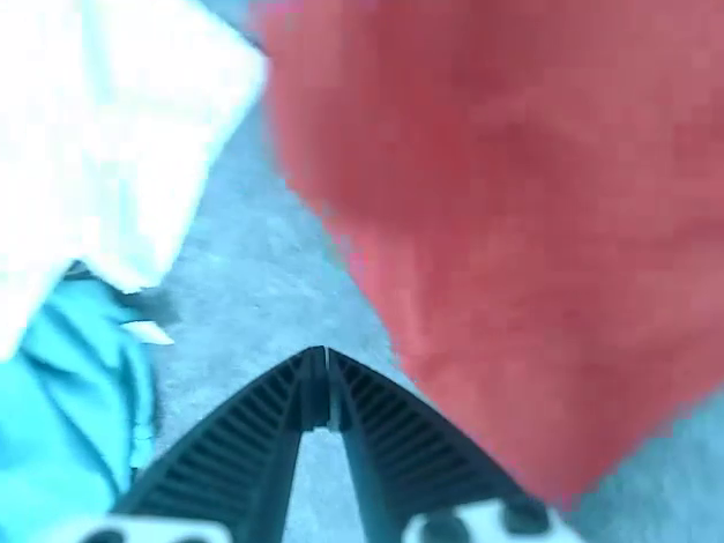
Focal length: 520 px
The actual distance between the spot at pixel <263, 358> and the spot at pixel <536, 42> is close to 14.8 centimetres.
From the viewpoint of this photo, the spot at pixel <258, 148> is 18.1 centimetres away.
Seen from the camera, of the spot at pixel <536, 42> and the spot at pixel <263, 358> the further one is the spot at pixel <263, 358>.
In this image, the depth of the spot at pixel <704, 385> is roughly 20.0 centimetres.
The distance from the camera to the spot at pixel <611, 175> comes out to 18.1 centimetres.
